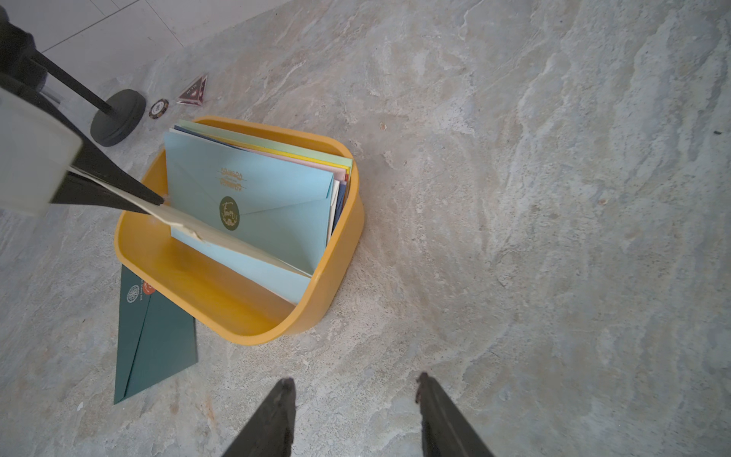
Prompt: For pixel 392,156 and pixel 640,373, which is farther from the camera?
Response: Pixel 392,156.

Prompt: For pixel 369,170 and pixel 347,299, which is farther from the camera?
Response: Pixel 369,170.

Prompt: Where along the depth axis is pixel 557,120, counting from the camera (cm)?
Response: 22.5 cm.

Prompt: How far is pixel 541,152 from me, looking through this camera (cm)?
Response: 22.0 cm.

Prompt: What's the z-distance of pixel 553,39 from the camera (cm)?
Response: 25.2 cm.

